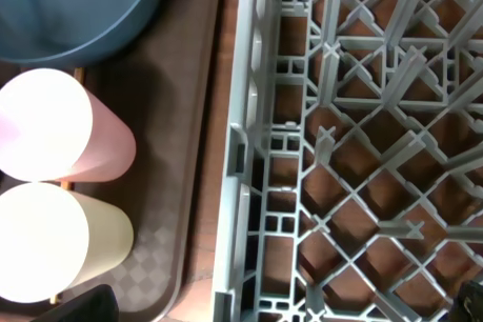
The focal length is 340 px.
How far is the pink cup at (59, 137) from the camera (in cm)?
22.7
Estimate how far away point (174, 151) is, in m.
0.303
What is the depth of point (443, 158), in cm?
27.2
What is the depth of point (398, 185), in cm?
28.4
